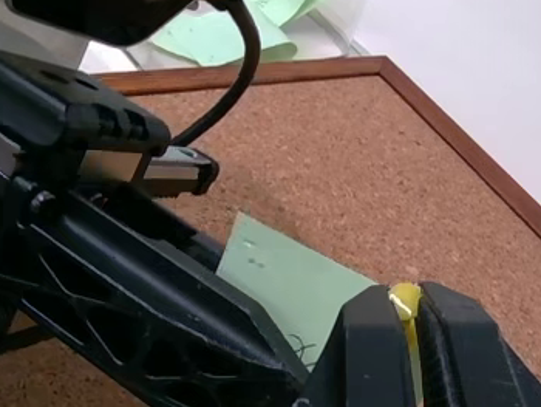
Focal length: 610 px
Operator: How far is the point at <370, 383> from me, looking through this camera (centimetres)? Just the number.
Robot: 6.6
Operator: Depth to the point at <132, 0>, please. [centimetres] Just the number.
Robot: 13.5
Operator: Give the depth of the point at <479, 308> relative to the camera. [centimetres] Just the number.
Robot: 8.2
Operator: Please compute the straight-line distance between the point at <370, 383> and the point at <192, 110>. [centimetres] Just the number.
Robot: 25.7
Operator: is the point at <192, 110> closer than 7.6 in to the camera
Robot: no
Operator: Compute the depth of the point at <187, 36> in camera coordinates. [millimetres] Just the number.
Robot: 389
